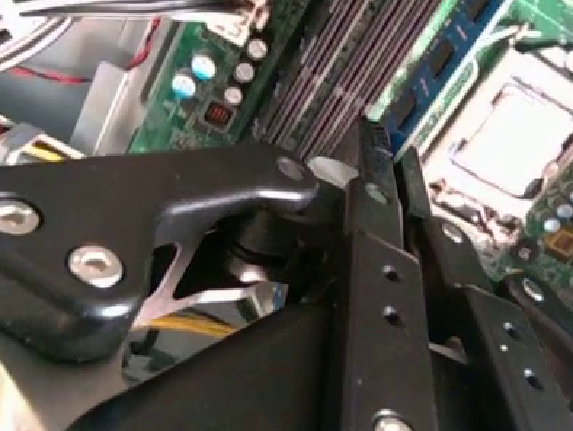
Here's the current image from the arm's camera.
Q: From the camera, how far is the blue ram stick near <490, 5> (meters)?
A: 0.147 m.
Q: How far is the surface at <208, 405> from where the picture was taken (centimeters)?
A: 7.0 cm.
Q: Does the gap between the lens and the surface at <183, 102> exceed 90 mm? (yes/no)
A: Yes.
